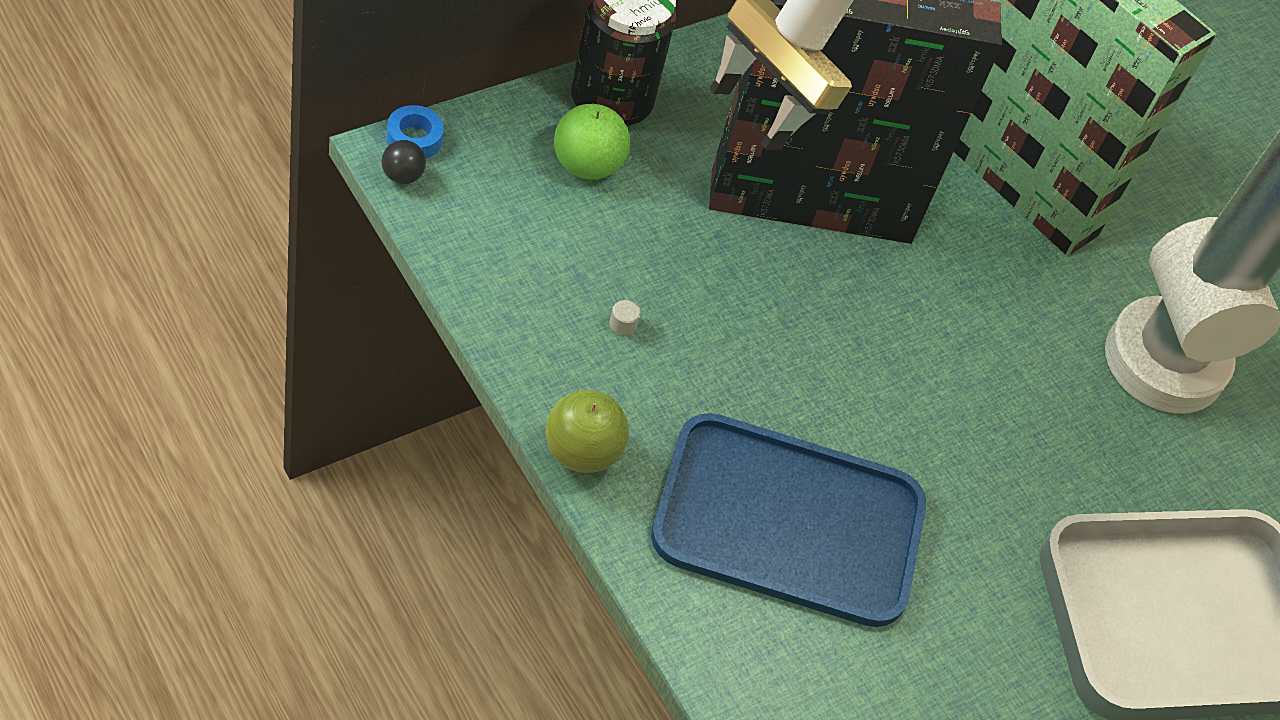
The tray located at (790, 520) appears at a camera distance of 6 feet.
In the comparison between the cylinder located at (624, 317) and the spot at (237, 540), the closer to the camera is the cylinder located at (624, 317).
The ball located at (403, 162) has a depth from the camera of 6 feet.
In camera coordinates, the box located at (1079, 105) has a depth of 6 feet.
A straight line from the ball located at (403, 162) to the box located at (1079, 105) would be 2 feet long.
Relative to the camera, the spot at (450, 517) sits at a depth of 8 feet.
